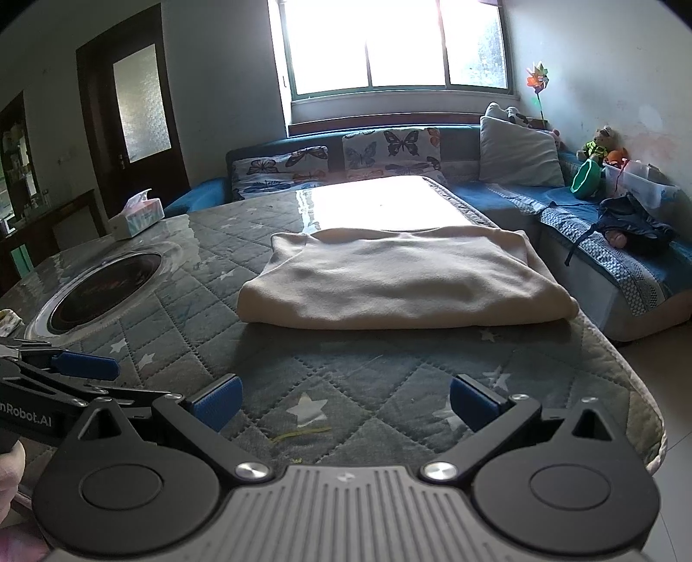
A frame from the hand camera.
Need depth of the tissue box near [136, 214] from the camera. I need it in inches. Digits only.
23.9

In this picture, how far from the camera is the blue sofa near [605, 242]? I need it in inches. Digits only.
38.8

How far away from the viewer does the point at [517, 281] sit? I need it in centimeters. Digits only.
23.7

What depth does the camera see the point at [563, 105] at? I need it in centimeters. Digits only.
166.0

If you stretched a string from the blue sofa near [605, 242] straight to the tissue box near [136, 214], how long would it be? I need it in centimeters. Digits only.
159.4

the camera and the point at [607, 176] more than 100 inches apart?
No

